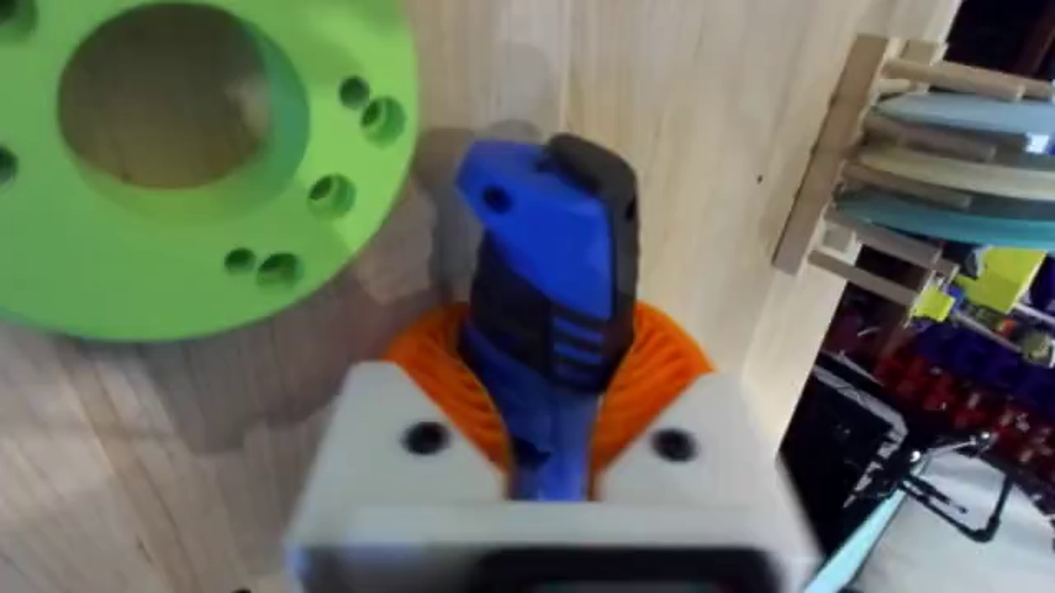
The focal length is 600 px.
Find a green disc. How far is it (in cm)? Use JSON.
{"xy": [183, 150], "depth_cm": 11.5}
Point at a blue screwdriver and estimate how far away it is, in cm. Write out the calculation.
Pixel: (544, 280)
Edge pixels: (465, 319), (631, 316)
Apparent size = √((631 - 465)² + (319 - 316)²) = 166 px
Real size ≈ 4.9 cm
Depth = focal length · real size / apparent size = 600 · 4.9 / 166 = 17.7 cm
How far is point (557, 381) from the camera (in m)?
0.173
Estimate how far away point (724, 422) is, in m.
0.136
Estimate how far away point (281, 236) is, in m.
0.119
